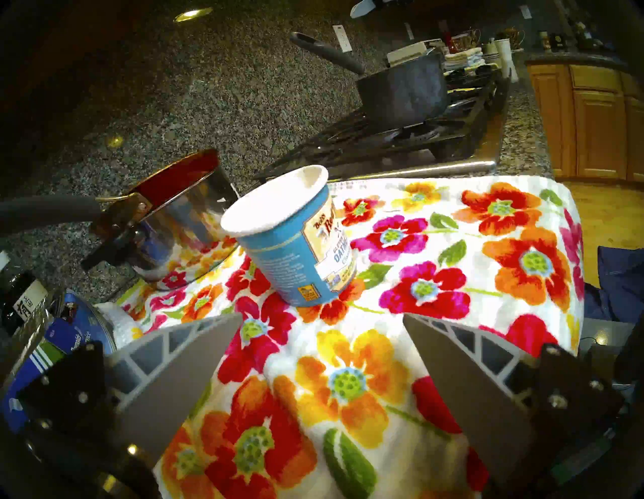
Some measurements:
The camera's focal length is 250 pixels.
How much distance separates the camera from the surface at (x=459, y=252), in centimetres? Approximately 16.8 cm
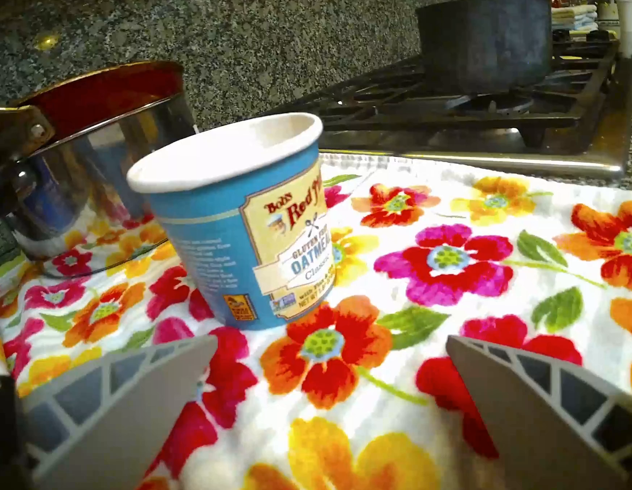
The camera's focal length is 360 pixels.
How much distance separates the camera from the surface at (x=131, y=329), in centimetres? Approximately 19.2 cm
